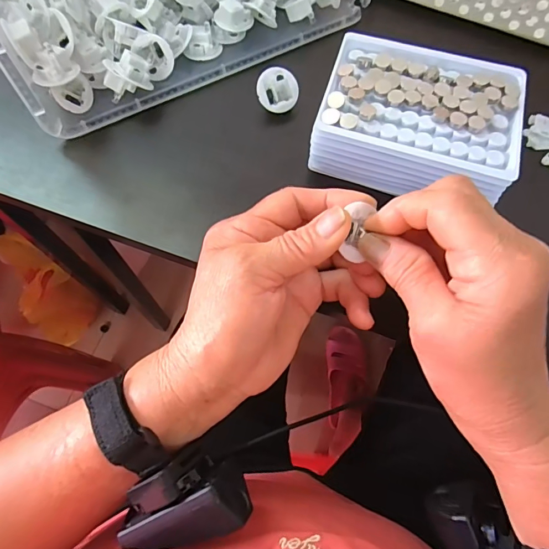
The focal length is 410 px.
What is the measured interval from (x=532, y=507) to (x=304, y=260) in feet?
0.543

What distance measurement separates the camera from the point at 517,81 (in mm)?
284

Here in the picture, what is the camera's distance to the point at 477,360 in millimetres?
178

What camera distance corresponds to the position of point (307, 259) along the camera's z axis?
215 mm

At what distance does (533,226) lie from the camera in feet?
1.038

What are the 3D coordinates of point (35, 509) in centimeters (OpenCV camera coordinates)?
(-13.0, 12.8, 22.5)

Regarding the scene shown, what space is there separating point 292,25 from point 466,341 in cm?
32.0

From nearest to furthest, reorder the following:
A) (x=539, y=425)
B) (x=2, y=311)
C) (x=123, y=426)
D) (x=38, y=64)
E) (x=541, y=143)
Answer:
(x=539, y=425) < (x=123, y=426) < (x=38, y=64) < (x=541, y=143) < (x=2, y=311)

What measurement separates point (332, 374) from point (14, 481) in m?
0.783

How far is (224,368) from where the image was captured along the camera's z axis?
21.0cm

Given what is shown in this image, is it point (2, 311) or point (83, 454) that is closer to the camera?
point (83, 454)

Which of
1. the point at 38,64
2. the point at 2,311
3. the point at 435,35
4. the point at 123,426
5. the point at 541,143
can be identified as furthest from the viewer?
the point at 2,311

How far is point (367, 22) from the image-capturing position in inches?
16.61

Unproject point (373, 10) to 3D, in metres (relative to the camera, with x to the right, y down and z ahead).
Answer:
(0.100, -0.265, 0.415)

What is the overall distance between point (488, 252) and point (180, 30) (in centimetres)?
30.2

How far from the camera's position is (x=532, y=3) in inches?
13.45

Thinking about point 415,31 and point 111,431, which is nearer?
point 111,431

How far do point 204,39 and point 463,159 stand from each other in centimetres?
23.0

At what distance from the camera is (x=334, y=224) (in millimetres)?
212

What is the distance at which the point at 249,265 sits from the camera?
0.676 ft

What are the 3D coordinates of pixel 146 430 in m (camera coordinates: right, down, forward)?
(-0.068, 0.083, 0.220)

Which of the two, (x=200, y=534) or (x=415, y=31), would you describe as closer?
(x=200, y=534)

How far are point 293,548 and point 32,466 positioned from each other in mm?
151
